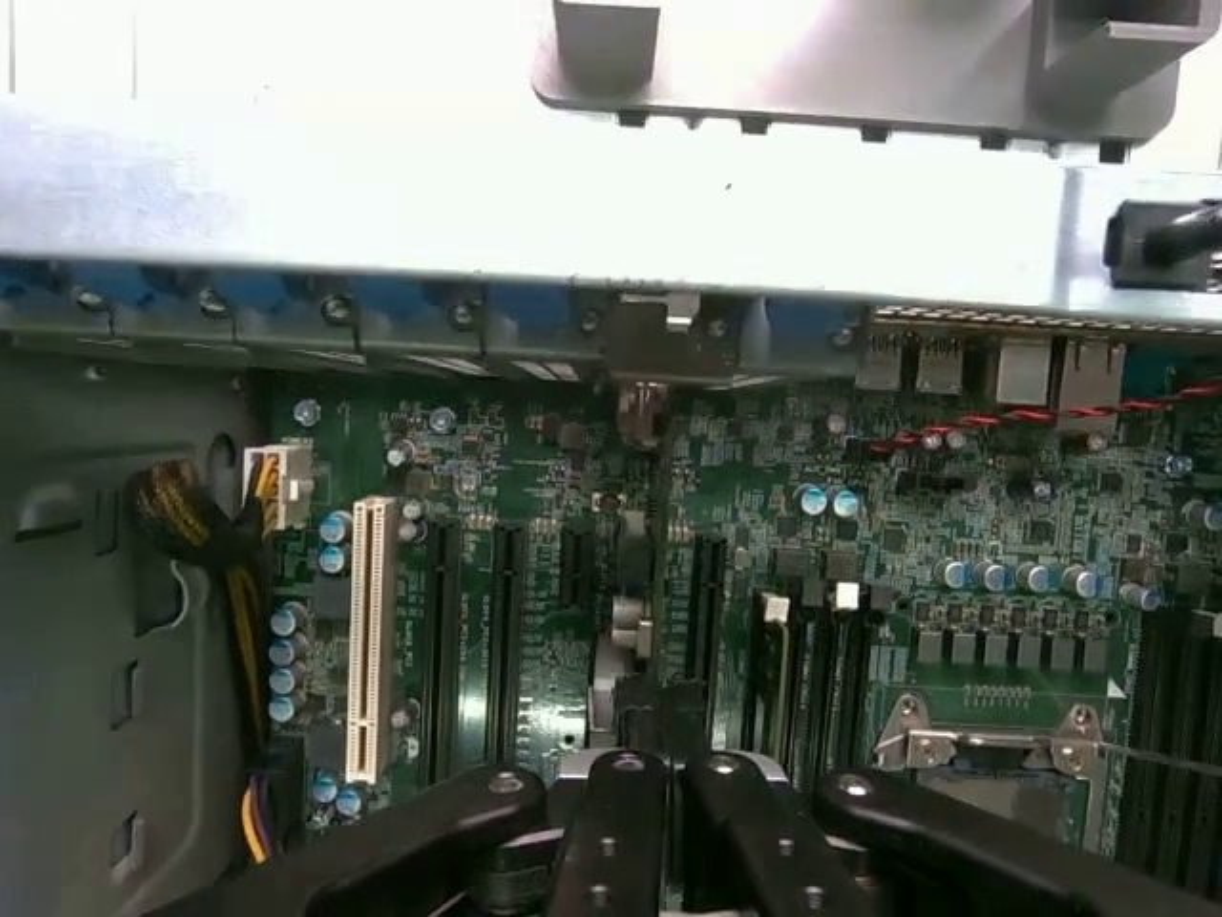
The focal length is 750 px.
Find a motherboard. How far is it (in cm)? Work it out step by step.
Location: (923, 610)
Endpoints: (275, 595), (1147, 622)
Size in pixels = sqrt((1147 - 275)**2 + (622 - 595)**2) = 872 px
Actual size ~ 27.5 cm
Distance = focal length * actual size / size in pixels = 750 * 27.5 / 872 = 23.7 cm
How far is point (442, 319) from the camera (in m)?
0.121
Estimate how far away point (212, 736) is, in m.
0.216
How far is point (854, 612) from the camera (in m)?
0.224
